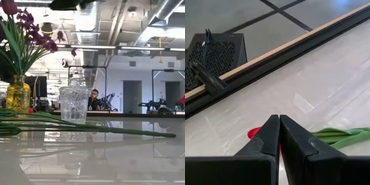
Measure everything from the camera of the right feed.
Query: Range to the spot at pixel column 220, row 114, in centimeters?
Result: The camera is 22.3 cm from the spot at pixel column 220, row 114.
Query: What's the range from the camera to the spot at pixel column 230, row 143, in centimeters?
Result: The camera is 20.3 cm from the spot at pixel column 230, row 143.
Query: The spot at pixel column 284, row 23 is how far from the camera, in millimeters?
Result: I'd say 1693 mm.
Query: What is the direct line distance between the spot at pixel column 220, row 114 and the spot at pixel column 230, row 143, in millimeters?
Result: Around 42 mm.
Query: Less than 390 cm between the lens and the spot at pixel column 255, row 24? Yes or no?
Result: yes
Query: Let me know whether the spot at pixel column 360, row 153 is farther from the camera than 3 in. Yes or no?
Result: yes
